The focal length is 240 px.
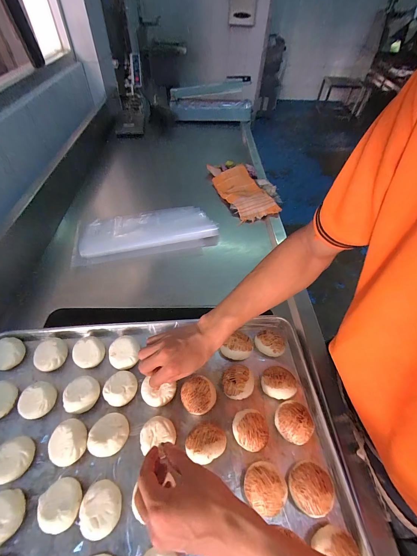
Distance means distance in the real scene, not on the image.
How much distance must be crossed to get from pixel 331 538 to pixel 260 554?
16.1cm

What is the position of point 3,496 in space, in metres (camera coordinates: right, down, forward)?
(-0.280, 0.298, 0.329)

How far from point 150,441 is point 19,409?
0.22 meters

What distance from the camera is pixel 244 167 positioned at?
94.2 centimetres

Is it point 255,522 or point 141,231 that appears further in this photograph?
point 141,231

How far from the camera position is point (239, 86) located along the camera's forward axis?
4.701ft

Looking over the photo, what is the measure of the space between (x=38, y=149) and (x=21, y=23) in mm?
345

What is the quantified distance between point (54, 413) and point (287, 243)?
493 mm

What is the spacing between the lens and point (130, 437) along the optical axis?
1.295 feet

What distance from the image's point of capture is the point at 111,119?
3.593 ft

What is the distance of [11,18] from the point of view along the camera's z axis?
70.8 cm

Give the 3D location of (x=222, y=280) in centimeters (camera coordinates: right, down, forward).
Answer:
(3.5, 0.6, 63.2)

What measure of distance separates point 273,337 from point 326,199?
0.27 meters

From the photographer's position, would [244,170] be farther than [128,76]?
No

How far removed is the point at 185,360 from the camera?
36.6 centimetres

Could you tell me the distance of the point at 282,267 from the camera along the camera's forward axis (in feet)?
1.28

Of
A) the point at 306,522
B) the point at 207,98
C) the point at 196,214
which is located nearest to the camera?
the point at 306,522

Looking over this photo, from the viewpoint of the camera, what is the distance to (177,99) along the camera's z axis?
1.29m

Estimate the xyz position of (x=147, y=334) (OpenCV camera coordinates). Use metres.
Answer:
(-0.128, 0.116, 0.505)

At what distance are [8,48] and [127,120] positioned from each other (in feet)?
1.72

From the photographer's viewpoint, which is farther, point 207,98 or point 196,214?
point 207,98

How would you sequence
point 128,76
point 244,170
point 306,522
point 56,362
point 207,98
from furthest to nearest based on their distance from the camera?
point 207,98 → point 128,76 → point 244,170 → point 56,362 → point 306,522

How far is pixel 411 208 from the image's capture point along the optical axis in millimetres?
223
